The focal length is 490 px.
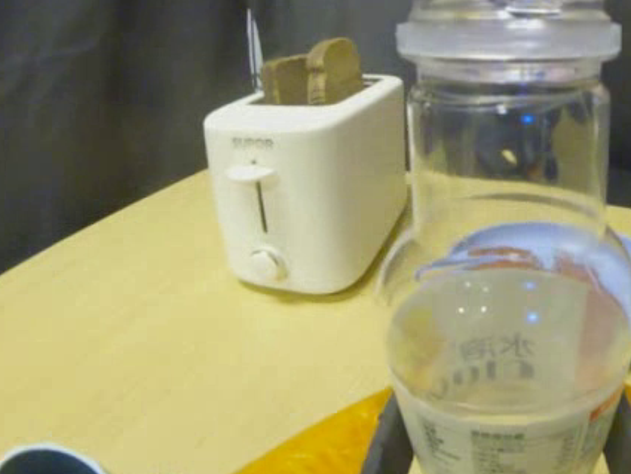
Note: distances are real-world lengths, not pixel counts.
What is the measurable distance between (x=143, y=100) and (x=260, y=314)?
1.812ft

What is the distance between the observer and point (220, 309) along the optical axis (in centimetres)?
42.8

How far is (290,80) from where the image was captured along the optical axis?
1.379ft

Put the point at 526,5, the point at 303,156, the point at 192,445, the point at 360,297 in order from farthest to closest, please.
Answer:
the point at 360,297, the point at 303,156, the point at 192,445, the point at 526,5

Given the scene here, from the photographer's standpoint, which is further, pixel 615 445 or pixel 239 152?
pixel 239 152

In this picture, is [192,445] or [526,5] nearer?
[526,5]

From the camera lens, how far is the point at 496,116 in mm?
74

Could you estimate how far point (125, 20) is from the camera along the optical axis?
0.696m

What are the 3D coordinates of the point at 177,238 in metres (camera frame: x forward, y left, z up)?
(0.560, 0.166, -0.004)

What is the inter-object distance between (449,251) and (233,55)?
0.905 m

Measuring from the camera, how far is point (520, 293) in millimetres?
85

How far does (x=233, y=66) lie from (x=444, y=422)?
0.915 m

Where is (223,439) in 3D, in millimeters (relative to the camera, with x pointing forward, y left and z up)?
(302, 75, -152)

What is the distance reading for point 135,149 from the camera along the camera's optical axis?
31.10 inches

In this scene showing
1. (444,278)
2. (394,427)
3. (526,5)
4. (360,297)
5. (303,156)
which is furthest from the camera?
(360,297)

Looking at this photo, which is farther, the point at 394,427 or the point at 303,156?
the point at 303,156

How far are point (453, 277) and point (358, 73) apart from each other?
0.411 meters

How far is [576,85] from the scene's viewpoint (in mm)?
69

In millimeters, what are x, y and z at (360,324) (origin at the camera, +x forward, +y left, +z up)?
(380, -32, -79)

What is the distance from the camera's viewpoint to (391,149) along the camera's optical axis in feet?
1.520

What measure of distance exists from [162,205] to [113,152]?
7.96 inches

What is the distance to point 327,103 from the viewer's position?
1.365 ft

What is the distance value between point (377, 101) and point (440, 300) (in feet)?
1.159
